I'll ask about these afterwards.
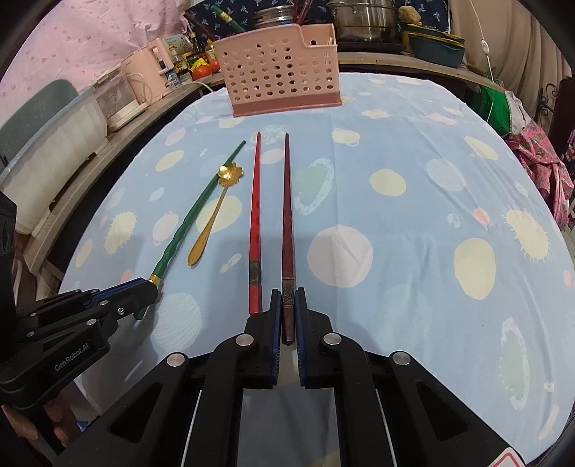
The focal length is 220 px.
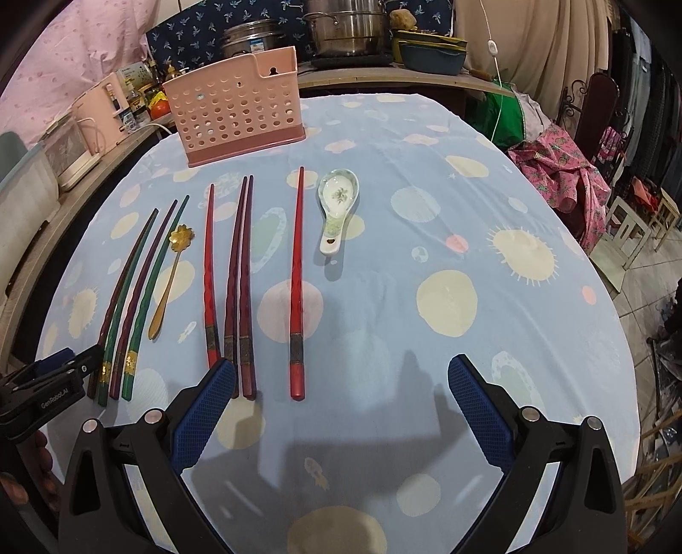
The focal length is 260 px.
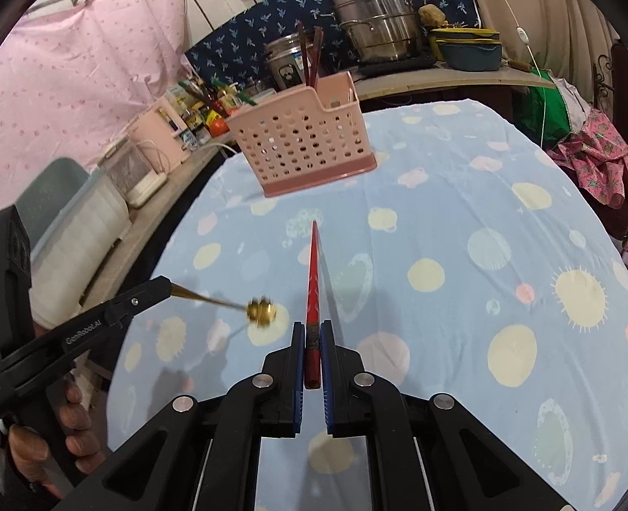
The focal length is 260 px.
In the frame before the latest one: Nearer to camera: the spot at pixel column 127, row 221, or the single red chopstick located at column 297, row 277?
single red chopstick located at column 297, row 277
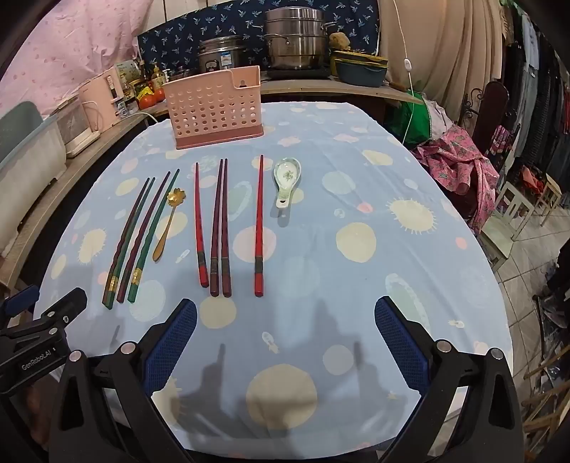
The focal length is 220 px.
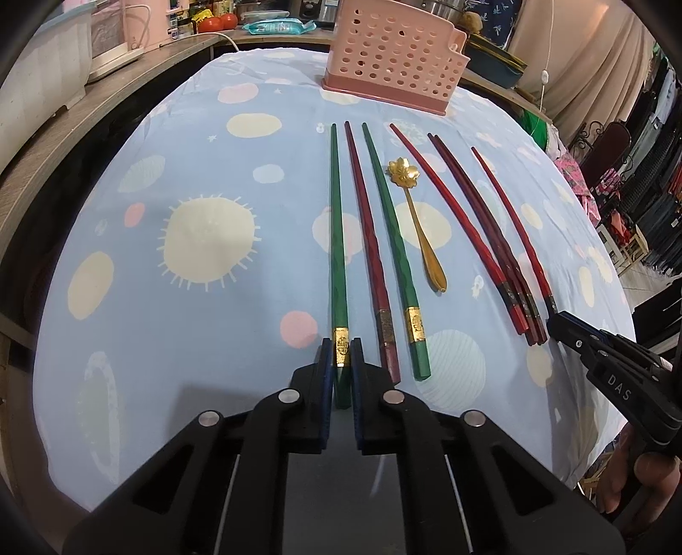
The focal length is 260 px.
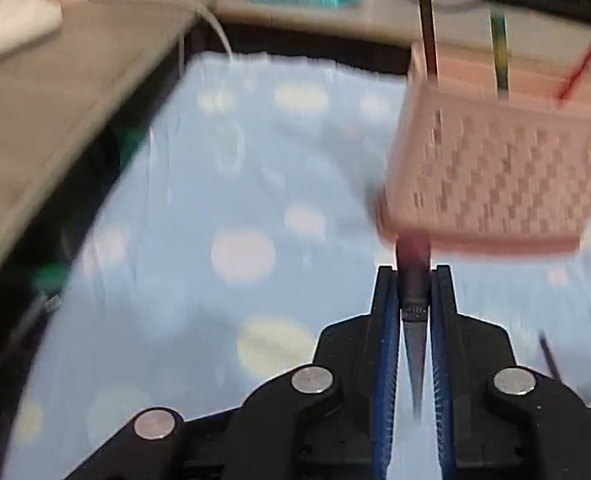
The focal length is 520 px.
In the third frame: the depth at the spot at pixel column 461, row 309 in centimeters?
18.1
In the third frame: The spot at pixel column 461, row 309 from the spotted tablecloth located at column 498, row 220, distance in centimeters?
11.3
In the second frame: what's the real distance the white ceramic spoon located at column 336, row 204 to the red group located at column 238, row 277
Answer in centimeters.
10.6
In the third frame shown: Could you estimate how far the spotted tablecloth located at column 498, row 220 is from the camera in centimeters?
21.6
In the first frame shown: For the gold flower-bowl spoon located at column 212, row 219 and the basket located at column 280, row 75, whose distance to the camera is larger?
basket
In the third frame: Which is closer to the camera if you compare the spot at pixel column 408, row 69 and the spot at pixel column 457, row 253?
spot at pixel column 457, row 253
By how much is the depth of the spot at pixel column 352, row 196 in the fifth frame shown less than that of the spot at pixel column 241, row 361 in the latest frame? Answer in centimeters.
14.8
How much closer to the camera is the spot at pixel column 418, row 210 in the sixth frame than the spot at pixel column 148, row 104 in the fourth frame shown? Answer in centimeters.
32.9
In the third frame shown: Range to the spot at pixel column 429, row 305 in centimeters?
19.5
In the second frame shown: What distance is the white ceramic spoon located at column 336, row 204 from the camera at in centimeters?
22.9
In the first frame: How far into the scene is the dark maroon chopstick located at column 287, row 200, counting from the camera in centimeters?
18.6
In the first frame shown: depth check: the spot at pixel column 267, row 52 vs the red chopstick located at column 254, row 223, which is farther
spot at pixel column 267, row 52
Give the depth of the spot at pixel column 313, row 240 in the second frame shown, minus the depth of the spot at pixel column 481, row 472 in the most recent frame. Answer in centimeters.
14.2
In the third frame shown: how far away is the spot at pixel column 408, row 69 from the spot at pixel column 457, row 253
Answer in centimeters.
79.5
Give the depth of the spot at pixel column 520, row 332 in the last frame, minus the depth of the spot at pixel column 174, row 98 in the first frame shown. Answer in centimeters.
-12.7
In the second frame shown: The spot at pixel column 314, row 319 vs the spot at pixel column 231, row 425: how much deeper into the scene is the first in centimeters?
3.9
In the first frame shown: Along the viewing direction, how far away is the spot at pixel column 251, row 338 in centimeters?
7.6
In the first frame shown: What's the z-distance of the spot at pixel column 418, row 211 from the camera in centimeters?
15.7
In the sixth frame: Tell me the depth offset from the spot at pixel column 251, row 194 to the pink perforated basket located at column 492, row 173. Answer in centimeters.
-8.2
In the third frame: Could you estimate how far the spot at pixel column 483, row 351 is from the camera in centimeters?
15.1
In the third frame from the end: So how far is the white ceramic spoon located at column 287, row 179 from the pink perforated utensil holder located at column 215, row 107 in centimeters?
21.6
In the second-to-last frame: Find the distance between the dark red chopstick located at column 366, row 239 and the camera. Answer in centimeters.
16.3
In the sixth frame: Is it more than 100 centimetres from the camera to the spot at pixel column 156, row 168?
nope
